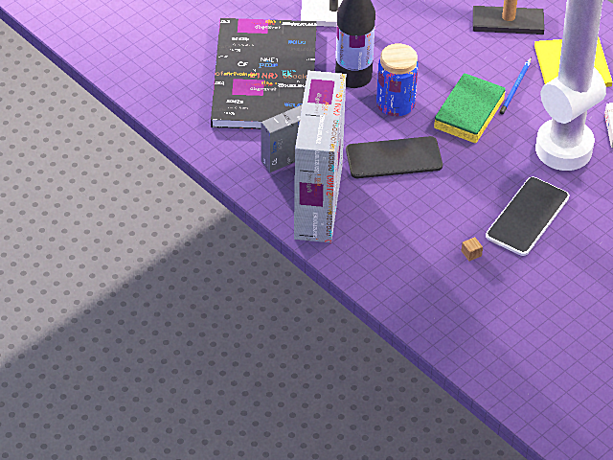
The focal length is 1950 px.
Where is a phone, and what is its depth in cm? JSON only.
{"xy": [394, 157], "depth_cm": 302.9}
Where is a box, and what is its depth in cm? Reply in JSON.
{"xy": [319, 156], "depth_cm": 278.4}
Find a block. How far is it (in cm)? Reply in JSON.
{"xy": [471, 249], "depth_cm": 289.0}
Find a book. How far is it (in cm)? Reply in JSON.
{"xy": [261, 70], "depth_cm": 313.7}
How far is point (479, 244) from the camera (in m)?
2.896
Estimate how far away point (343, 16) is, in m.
3.037
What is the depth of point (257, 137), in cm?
306.5
